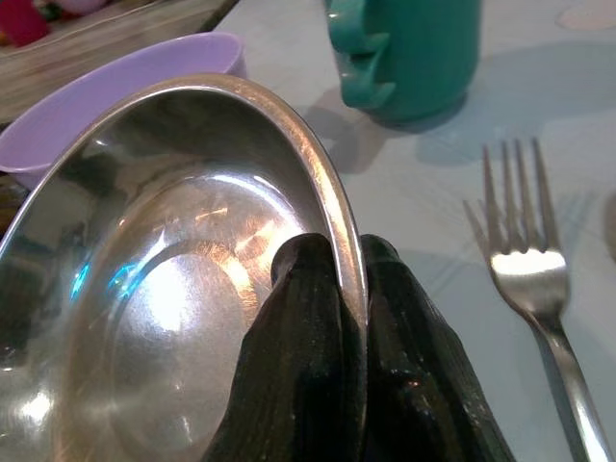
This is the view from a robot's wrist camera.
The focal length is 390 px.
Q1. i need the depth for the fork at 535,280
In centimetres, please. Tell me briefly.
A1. The camera sees the fork at 535,280 at a depth of 12.7 centimetres.

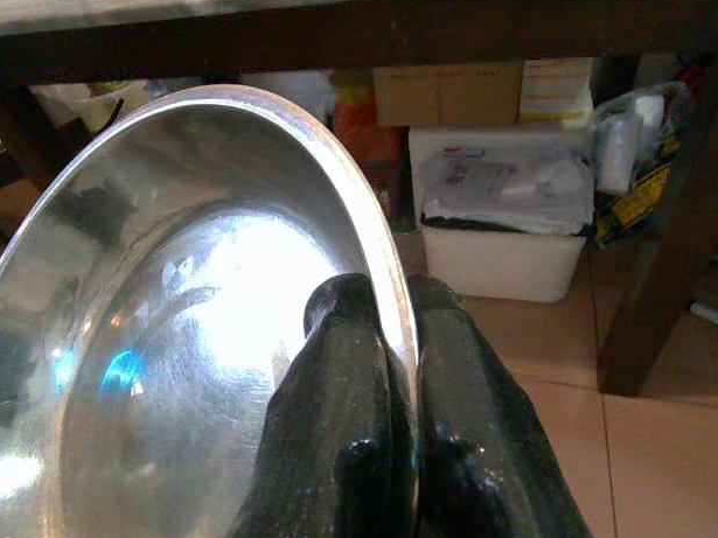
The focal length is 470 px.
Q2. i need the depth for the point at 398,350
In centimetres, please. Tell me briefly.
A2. The camera sees the point at 398,350 at a depth of 7.2 centimetres.

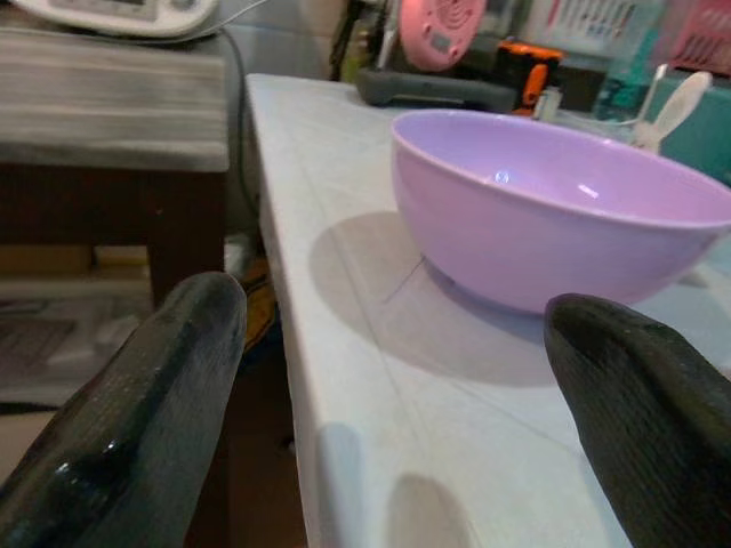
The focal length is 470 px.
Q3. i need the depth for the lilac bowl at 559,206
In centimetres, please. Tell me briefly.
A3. The camera sees the lilac bowl at 559,206 at a depth of 14.2 centimetres.

